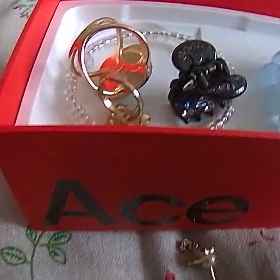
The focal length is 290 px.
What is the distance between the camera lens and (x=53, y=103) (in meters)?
0.113

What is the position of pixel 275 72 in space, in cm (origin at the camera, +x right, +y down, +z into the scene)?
(5.0, -2.7, 12.2)

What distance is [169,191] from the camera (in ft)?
0.343

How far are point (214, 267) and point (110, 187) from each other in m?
0.052

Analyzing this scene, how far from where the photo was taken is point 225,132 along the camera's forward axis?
0.083 m

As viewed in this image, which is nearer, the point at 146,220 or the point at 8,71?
the point at 8,71

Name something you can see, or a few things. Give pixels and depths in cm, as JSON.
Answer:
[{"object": "red box", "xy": [258, 186], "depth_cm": 10.2}, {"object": "dark hair clip", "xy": [207, 84], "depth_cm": 10.5}, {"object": "small gold earring", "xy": [198, 254], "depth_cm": 12.1}]

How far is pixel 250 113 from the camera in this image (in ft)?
0.383

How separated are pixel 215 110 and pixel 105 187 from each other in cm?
4.7

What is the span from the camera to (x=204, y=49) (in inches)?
4.29

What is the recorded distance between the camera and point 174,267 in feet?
0.391

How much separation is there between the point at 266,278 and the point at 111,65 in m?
0.098

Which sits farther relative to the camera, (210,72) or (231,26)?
(231,26)

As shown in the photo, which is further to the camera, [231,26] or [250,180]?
[231,26]

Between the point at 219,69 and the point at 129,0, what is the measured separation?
2.67 inches

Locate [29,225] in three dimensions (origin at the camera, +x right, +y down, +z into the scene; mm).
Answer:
(-43, 31, 124)

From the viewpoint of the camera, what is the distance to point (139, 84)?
0.117 meters

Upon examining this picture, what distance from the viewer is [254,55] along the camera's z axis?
140 mm
